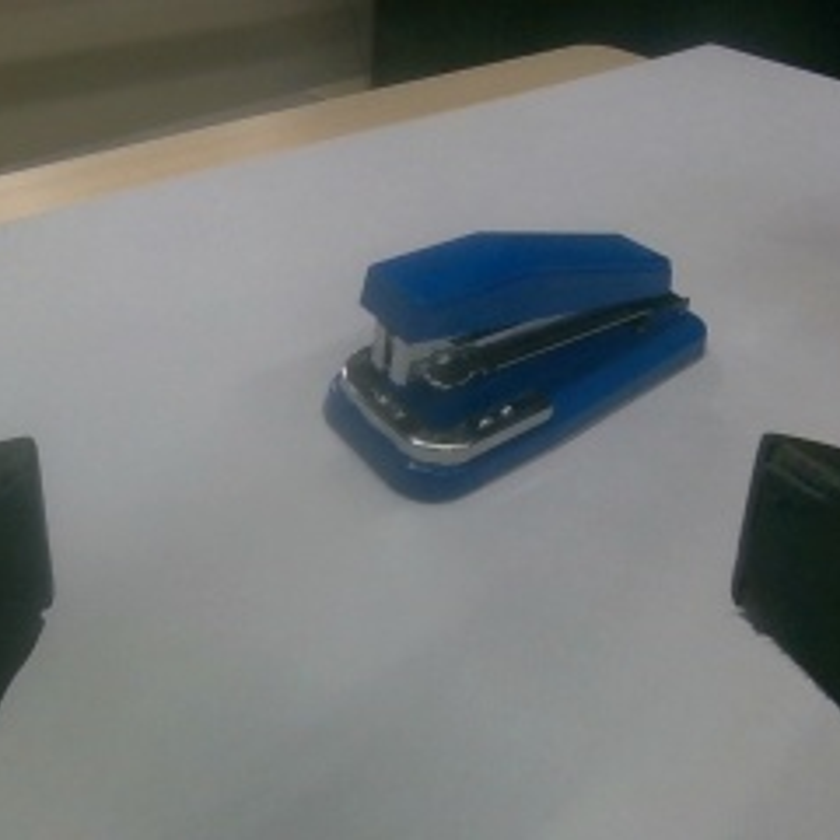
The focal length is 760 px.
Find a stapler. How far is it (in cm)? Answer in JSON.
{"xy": [537, 327], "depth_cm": 23.3}
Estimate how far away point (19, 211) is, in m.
0.388
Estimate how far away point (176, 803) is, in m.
0.154
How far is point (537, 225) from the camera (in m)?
0.337
